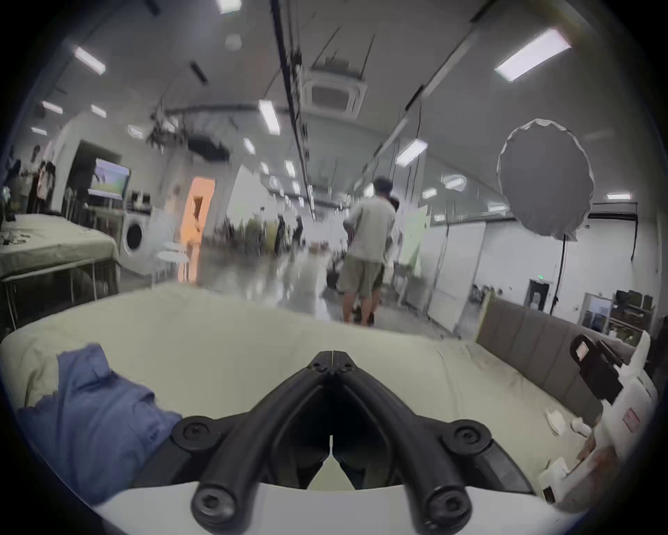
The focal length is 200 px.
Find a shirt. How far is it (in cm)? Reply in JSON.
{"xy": [370, 220], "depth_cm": 191.7}
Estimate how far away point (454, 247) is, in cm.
303.2
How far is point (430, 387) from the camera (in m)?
0.559
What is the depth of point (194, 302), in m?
0.677
